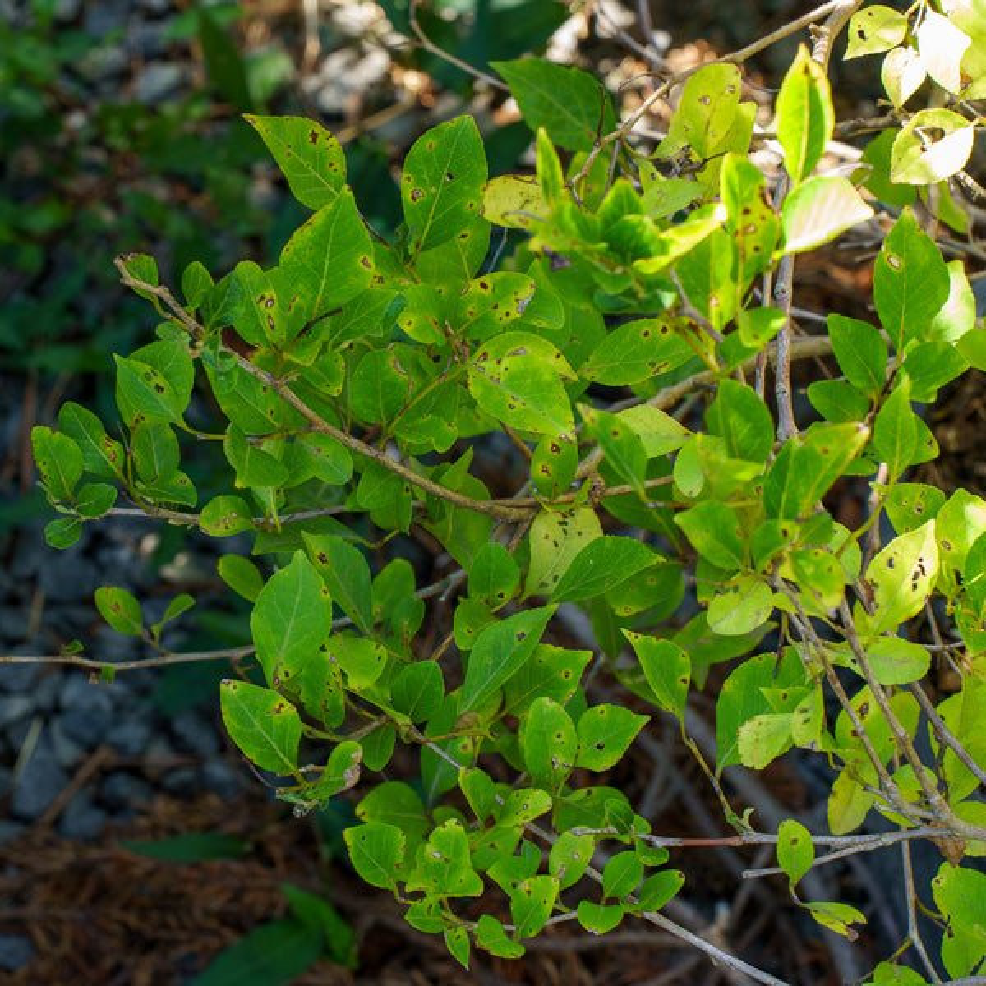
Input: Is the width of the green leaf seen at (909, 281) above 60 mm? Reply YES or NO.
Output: NO
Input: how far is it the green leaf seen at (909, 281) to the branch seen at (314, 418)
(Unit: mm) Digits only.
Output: 233
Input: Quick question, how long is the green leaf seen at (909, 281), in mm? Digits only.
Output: 52
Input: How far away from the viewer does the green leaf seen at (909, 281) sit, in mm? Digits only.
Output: 529
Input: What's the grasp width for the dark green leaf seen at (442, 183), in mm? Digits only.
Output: 31
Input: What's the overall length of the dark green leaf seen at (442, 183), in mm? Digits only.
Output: 54
